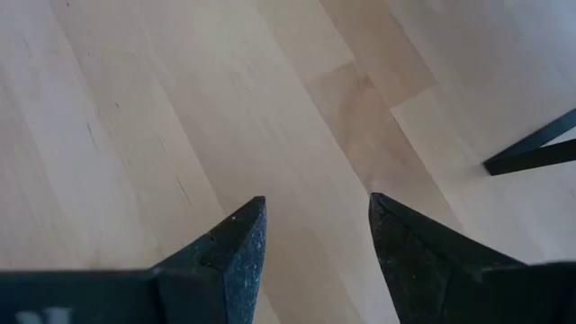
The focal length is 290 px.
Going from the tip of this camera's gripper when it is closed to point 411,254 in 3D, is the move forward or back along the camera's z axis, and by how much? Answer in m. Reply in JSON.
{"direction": "back", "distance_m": 0.034}

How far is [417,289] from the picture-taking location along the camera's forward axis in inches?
2.85

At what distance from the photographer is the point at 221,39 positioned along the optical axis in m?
0.225

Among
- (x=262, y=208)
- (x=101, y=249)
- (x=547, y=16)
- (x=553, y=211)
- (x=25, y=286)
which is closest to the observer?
(x=25, y=286)

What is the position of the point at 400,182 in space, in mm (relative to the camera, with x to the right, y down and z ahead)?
(82, 14, 210)

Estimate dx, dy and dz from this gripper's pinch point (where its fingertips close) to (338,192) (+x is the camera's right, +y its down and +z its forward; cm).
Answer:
(2.5, 0.2, 9.7)

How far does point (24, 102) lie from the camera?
207 millimetres

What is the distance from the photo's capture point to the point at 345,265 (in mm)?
196

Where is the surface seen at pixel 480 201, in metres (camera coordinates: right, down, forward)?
(0.140, 0.027, 0.210)

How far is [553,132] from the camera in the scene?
8.83 inches

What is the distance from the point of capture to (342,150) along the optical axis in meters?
0.212

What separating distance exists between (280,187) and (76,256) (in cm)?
14.1

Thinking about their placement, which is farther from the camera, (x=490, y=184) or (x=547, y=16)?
(x=547, y=16)

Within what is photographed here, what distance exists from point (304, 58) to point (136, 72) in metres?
0.127

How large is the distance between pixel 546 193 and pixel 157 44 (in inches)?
12.32

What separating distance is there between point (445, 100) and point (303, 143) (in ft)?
0.384

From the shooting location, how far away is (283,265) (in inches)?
7.65

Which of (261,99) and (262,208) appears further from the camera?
(261,99)

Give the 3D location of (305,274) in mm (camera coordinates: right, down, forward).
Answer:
(12, 74, 194)

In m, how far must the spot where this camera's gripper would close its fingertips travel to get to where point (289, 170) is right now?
0.100

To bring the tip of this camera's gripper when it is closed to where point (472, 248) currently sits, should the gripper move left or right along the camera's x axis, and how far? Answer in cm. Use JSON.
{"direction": "right", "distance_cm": 3.2}

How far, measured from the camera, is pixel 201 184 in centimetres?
20.2

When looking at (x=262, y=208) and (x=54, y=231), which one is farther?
(x=54, y=231)

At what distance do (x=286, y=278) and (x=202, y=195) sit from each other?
0.260 ft

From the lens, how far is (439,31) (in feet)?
0.778

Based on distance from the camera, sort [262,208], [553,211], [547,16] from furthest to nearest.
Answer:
[547,16] → [553,211] → [262,208]

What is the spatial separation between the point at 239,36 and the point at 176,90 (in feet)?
0.211
